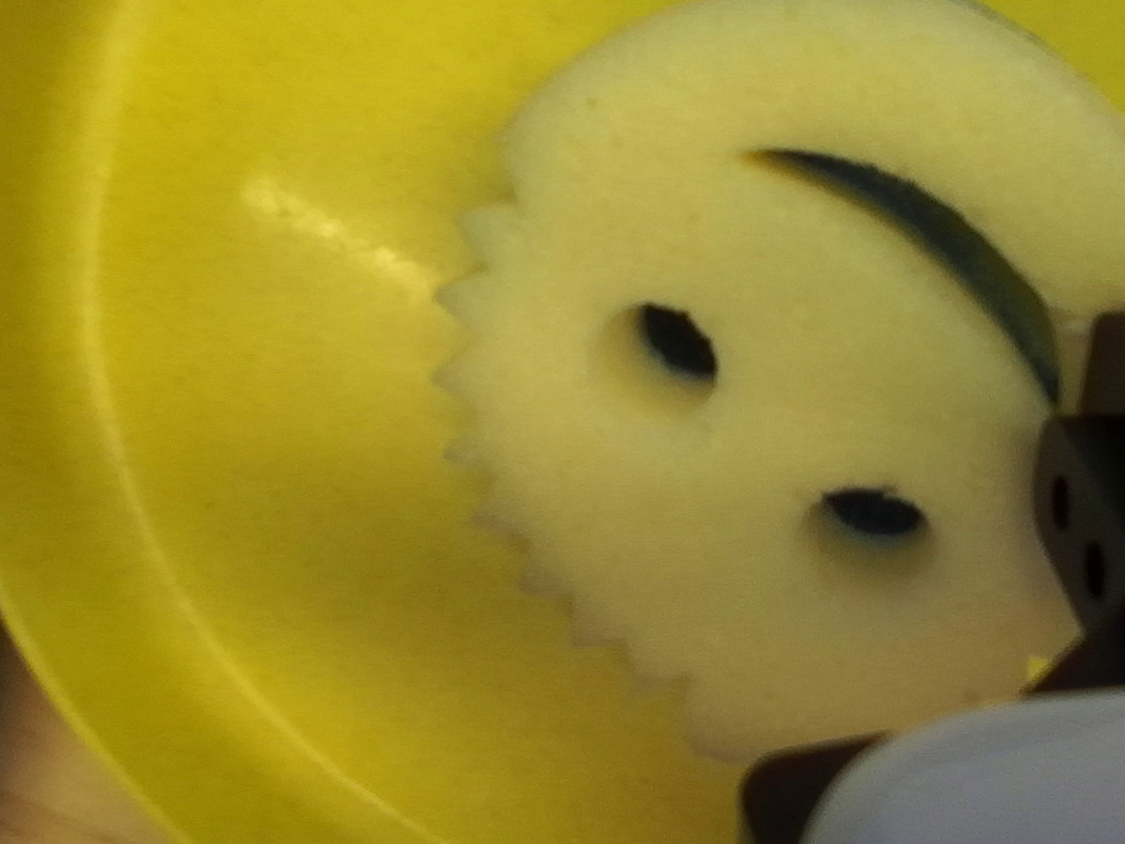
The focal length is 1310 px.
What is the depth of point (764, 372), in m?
0.167
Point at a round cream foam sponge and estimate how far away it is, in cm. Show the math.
Position in the image: (792, 318)
Edge pixels: (572, 609), (1078, 75)
Size in the image = sqrt((1078 - 572)^2 + (609 - 75)^2) = 736 px
Physical size: about 9.9 cm
Depth = focal length * physical size / size in the image = 1310 * 9.9 / 736 = 17.6 cm
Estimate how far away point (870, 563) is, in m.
0.177
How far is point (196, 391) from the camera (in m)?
0.221
